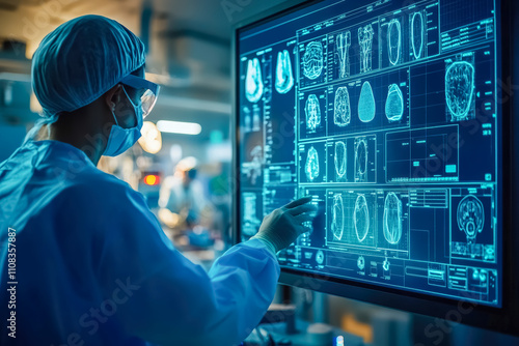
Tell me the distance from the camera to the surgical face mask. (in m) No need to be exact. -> Around 1.3 metres
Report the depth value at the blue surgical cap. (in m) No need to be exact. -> Around 1.2 metres
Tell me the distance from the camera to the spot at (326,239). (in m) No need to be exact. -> Around 1.4 metres
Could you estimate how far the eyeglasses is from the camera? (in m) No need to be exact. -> Around 1.3 metres
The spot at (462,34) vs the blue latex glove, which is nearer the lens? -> The spot at (462,34)
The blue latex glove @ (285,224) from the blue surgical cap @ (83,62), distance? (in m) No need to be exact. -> Around 0.5 metres
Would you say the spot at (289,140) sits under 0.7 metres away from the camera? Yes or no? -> No
